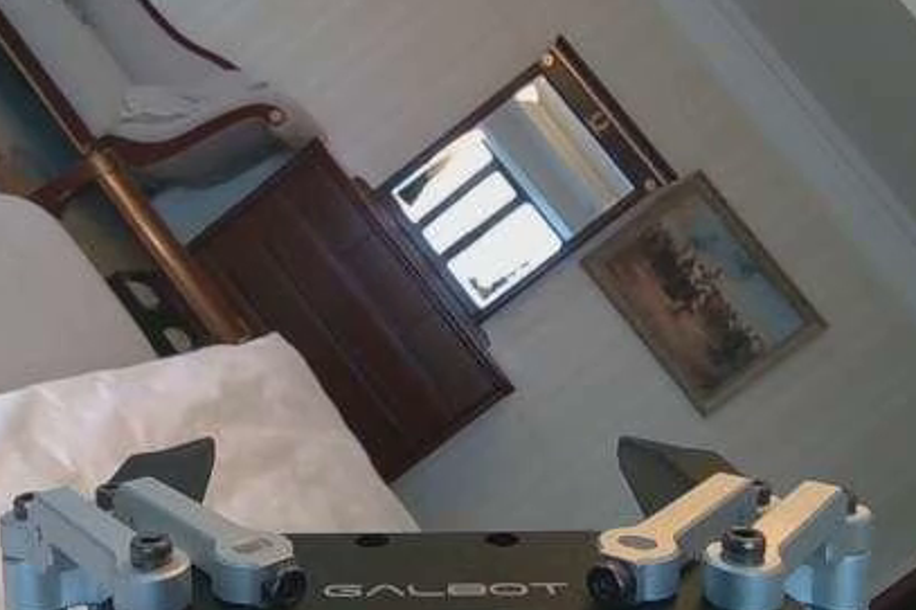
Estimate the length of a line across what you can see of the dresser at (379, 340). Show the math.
True span ≈ 113.6 cm
Edge pixels: (254, 192), (456, 431)
Apparent span = √((456 − 254)² + (431 − 192)²) = 313 px
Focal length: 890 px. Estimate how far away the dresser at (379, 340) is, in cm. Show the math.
Distance = focal length × true span ÷ apparent span = 890 × 113.6 ÷ 313 = 323.0 cm
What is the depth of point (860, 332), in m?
3.515
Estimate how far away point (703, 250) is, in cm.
356.1
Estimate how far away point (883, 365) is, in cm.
350.7
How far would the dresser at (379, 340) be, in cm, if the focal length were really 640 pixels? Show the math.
Distance = focal length × true span ÷ apparent span = 640 × 113.6 ÷ 313 = 232.3 cm
